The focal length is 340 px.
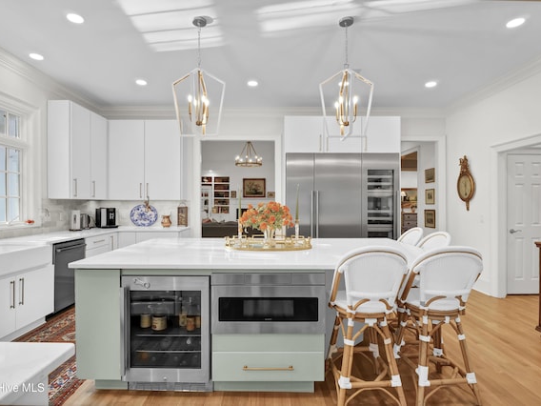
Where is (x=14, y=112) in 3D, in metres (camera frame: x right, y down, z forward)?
(-2.89, -1.02, 3.82)

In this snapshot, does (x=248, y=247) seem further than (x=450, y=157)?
No

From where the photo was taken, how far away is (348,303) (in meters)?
1.98

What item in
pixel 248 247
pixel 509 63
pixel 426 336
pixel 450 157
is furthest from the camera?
pixel 450 157

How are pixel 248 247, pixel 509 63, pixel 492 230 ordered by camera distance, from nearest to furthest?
1. pixel 248 247
2. pixel 509 63
3. pixel 492 230

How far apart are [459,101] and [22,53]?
5.68m

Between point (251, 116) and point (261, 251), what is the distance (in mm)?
3457

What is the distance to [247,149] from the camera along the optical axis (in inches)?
402

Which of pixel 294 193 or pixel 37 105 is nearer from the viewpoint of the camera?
pixel 37 105

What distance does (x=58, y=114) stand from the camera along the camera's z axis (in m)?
4.23

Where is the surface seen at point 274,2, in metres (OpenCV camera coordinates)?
(0.03, -1.55, 2.66)

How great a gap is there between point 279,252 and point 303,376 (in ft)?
2.83

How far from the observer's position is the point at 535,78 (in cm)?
385

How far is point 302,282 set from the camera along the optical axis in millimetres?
2166

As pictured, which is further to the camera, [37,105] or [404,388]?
[37,105]

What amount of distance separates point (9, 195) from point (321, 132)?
159 inches

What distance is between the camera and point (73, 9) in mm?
2735

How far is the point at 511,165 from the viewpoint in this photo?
4599 mm

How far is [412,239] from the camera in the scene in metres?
3.42

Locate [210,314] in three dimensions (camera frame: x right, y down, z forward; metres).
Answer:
(-0.38, 0.71, 2.16)

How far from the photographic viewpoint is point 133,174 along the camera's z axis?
5218 mm

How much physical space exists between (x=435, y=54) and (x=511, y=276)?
312cm

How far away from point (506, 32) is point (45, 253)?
15.7 ft
